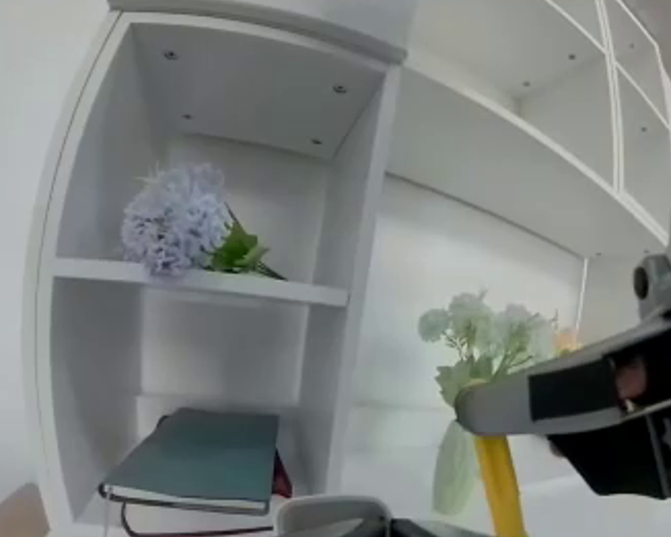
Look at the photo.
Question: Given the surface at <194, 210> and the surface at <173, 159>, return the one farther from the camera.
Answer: surface at <173, 159>

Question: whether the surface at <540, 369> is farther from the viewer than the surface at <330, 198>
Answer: No.

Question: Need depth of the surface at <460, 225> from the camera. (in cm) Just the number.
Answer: 60.9

